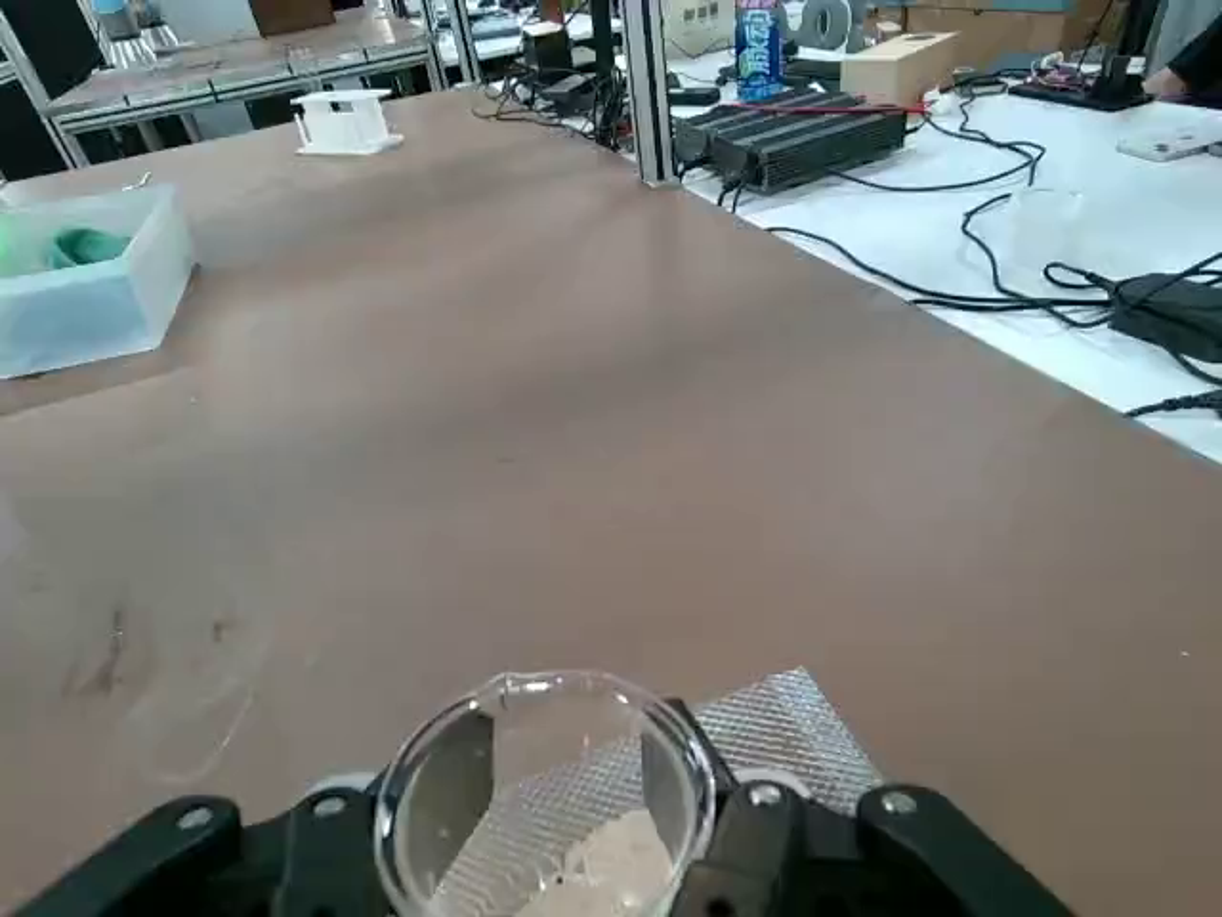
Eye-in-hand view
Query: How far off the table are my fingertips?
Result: I'd estimate 7 inches.
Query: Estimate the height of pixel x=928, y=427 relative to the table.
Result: It's 0 inches up.
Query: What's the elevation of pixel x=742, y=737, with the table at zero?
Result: Its height is 5 inches.
